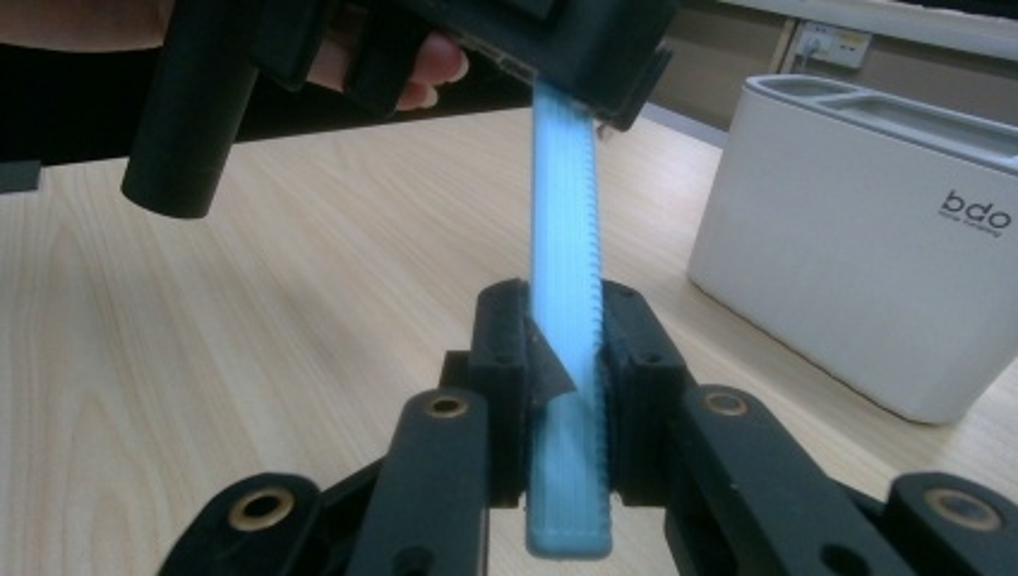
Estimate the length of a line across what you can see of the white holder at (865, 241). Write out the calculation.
Physical size ≈ 13.8 cm
Opposite edges: (835, 375), (907, 99)
Apparent size = √((907 − 835)² + (375 − 99)²) = 285 px
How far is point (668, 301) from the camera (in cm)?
28.8
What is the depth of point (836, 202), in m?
0.222
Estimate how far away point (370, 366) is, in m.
0.226
